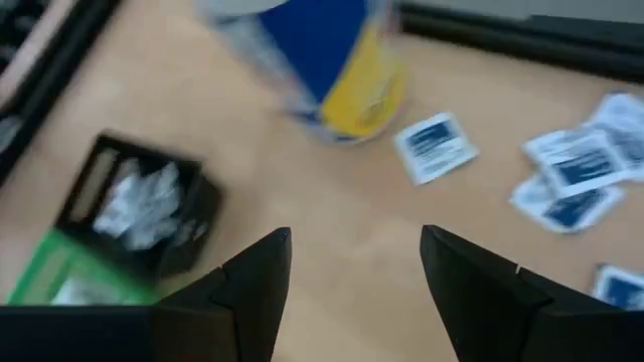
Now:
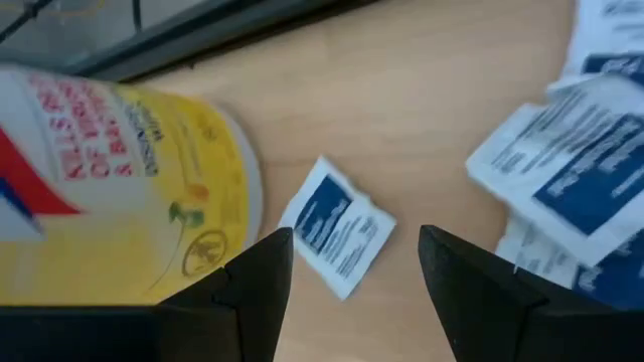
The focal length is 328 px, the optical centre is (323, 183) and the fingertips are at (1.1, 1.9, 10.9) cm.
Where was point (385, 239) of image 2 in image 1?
[466, 159]
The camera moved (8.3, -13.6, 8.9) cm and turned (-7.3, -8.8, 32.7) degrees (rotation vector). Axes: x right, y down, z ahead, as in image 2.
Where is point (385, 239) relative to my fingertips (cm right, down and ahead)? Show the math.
Match in image 1: (466, 159)
Lens distortion: small
Without the rotation = (466, 159) rotated by (7.3, 8.8, -32.7) degrees = (481, 17)
Disparity in y = 17 - 239 = -222 px
Pixels from centre = 17 - 183 = -166 px
Depth = (focal length * move down - pixels from centre * move ahead) / disparity = (328 * (-13.6) - (-166) * 8.9) / (-222) = (-4460.8 - (-1477.4)) / (-222) = -2983.4 / (-222) = 13.4 cm
Right of the camera = (x - centre x) * depth / focal length = (385 - 323) * 13.4 / 328 = 2.5 cm
Down from the camera = (y - centre y) * depth / focal length = (239 - 183) * 13.4 / 328 = 2.3 cm
From the fingertips = (right, down, depth) - fingertips = (2.5, 2.3, 13.4) - (1.1, 1.9, 10.9) = (1.4, 0.4, 2.5) cm
Between the fingers? no
